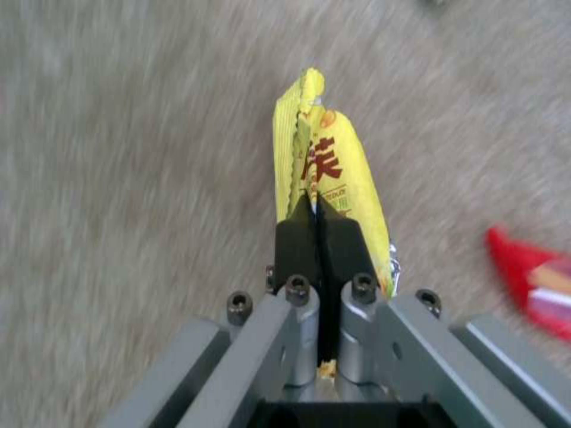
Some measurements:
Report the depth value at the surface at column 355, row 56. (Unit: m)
0.193
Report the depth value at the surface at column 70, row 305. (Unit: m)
0.125
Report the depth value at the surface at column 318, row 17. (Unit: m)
0.190
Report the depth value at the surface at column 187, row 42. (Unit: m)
0.161
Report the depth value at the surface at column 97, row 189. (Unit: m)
0.135
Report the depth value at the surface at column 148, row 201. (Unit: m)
0.141
